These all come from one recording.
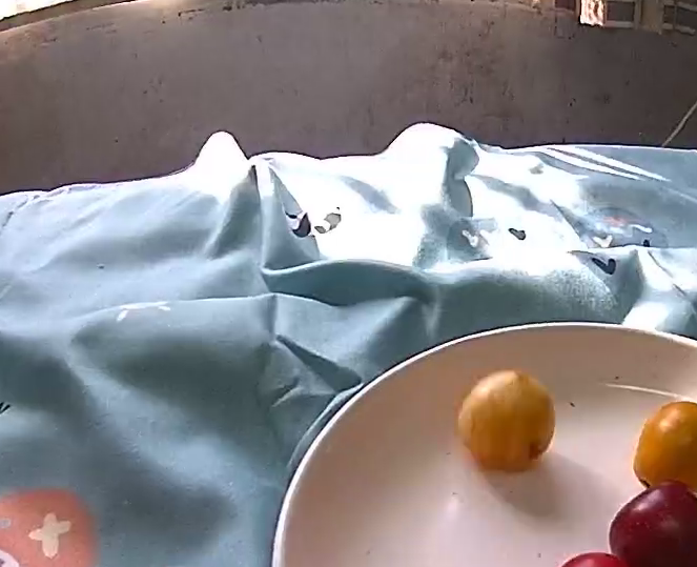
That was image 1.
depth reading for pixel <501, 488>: 24.4 cm
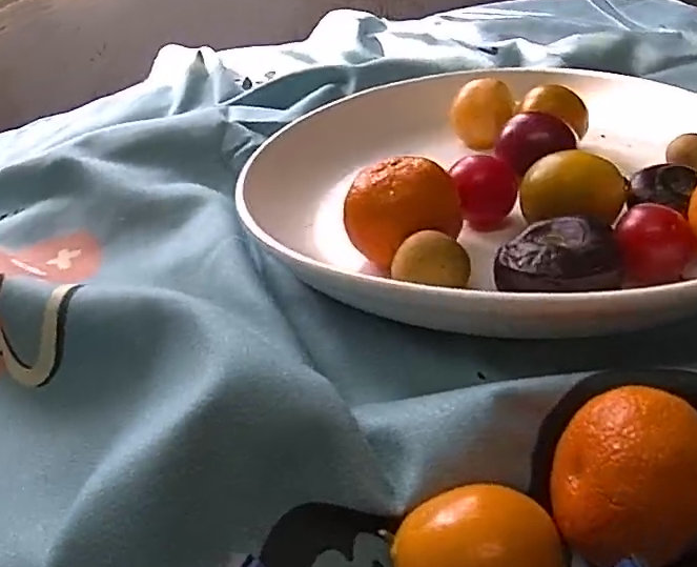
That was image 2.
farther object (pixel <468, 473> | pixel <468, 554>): Pixel <468, 473>
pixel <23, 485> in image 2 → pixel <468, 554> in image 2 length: 15.4 cm
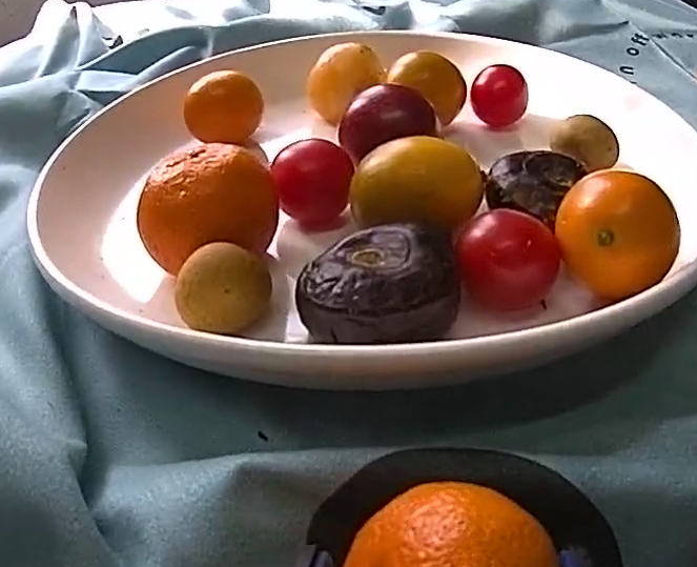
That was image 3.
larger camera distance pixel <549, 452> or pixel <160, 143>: Pixel <160, 143>
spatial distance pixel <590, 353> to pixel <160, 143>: 20.1 cm
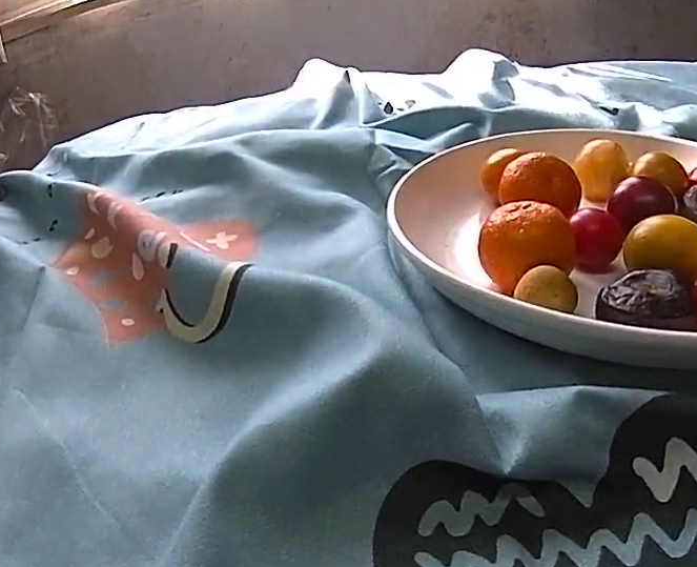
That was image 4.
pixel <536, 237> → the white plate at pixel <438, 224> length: 8.1 cm
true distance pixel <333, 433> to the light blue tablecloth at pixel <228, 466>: 3.6 cm
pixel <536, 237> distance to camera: 27.6 cm
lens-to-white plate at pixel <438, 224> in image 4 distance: 34.9 cm
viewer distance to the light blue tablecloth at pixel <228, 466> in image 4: 20.1 cm
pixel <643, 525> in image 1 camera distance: 18.8 cm
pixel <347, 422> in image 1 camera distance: 24.5 cm
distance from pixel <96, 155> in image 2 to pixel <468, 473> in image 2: 29.7 cm
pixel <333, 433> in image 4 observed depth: 20.8 cm
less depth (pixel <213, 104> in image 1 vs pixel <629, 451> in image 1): Pixel <629, 451> in image 1
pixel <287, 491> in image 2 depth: 16.3 cm
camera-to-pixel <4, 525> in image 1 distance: 21.9 cm
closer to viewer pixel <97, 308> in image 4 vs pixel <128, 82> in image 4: Pixel <97, 308> in image 4
